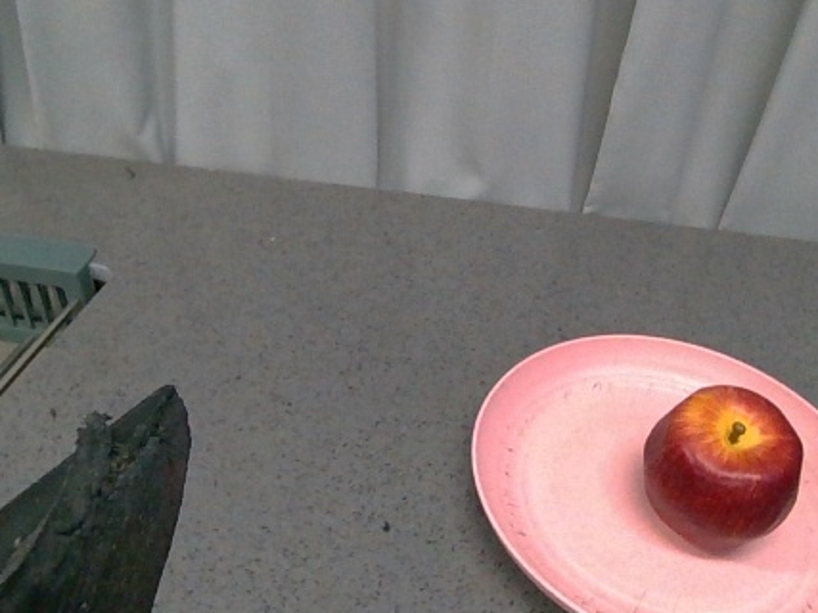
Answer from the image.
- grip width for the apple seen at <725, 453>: 84 millimeters
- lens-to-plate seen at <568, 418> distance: 488 millimeters
